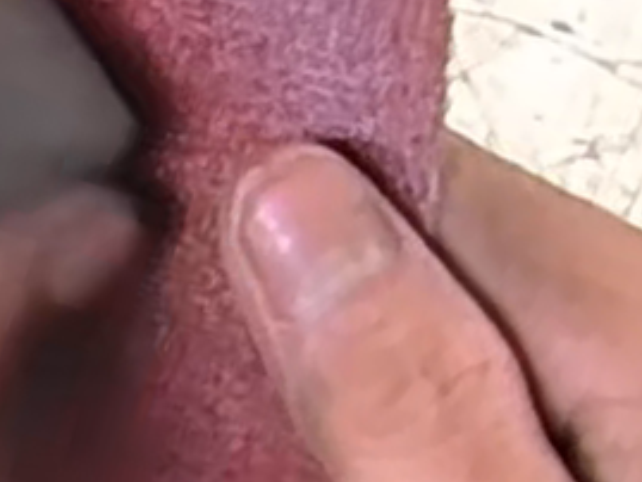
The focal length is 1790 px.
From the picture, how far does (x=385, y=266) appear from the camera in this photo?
0.170 metres

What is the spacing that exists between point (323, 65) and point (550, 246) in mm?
28

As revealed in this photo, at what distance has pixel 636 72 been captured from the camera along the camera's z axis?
2.637 feet

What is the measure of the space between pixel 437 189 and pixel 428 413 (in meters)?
0.025

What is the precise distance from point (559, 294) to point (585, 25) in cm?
65.5

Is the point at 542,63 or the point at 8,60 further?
the point at 542,63

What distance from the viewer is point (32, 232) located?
0.583ft

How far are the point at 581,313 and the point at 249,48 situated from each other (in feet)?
0.136

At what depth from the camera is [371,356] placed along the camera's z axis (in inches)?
6.50

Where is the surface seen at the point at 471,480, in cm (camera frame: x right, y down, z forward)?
(1.3, 2.1, 16.0)

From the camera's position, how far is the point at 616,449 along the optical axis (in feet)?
0.541

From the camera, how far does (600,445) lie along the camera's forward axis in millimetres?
166

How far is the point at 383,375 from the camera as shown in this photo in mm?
164

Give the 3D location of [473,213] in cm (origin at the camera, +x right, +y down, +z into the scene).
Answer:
(1.5, -0.3, 17.5)

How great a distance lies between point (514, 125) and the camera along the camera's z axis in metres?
0.804

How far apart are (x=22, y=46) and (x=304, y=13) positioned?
0.028 m

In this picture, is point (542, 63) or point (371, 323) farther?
point (542, 63)

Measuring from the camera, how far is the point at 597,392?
0.548 ft

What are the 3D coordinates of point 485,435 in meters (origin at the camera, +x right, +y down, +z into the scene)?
(0.014, 0.017, 0.162)

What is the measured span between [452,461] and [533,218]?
0.027m
